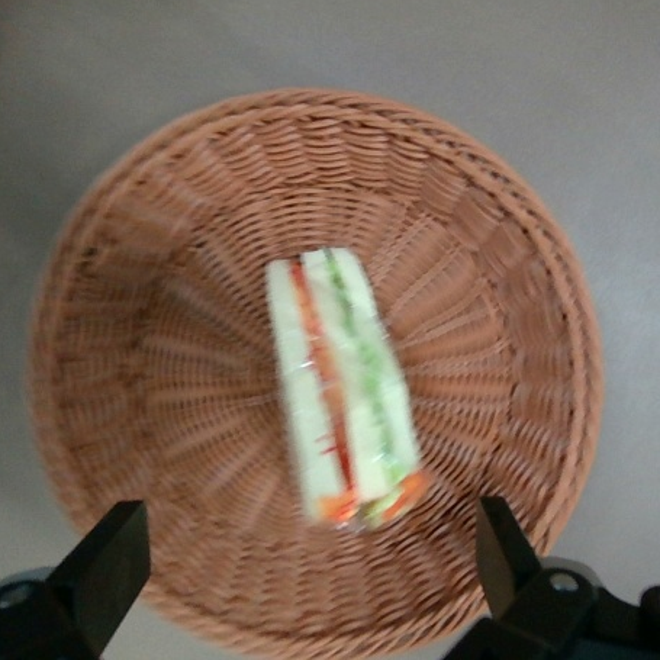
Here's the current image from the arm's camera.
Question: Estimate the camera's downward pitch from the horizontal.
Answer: 79°

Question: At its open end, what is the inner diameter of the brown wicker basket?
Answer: 27.2 cm

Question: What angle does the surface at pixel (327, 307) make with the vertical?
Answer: 39°

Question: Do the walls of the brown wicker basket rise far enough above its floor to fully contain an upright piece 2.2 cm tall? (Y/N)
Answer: Y

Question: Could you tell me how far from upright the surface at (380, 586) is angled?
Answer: 38°

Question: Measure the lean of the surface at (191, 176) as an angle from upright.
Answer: 32°

